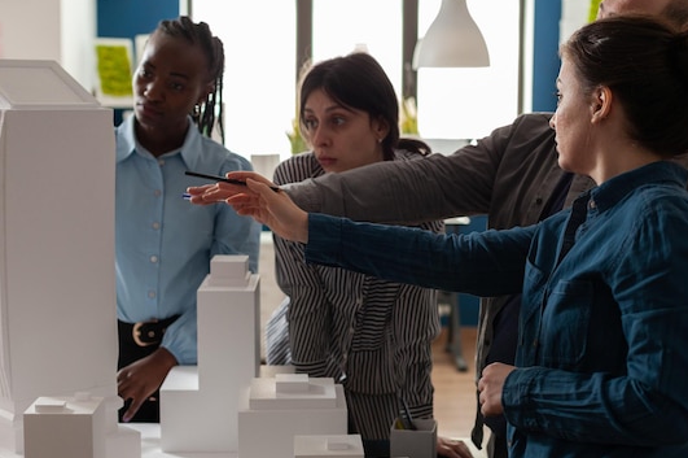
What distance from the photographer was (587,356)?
3.61ft

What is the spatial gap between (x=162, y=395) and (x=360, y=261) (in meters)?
0.53

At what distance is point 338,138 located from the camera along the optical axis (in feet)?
6.62

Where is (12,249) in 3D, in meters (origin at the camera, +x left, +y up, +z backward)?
(0.49, -0.03, -1.48)

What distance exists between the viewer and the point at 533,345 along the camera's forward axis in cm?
119

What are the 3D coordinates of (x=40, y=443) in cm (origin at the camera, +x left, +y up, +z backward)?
(38, -27, -127)

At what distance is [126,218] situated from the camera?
202 cm

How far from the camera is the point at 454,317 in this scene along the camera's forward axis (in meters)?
5.48

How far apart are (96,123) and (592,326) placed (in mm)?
826

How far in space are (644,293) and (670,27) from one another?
325 mm

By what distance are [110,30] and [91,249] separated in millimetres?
4487

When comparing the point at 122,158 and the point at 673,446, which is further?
the point at 122,158

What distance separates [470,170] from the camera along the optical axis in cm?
171

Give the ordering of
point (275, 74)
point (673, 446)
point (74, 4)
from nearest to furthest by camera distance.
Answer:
1. point (673, 446)
2. point (74, 4)
3. point (275, 74)

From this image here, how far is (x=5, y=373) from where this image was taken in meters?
1.49

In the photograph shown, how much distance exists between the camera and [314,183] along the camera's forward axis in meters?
1.65

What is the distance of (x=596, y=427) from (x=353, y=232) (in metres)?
0.48

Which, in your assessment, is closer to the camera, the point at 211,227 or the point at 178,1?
the point at 211,227

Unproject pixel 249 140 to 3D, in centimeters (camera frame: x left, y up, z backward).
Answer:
(58, 54, -614)

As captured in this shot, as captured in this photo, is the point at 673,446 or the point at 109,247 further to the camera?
the point at 109,247

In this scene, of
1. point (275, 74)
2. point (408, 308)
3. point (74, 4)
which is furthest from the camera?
point (275, 74)

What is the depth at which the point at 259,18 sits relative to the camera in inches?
239

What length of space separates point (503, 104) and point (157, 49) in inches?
173
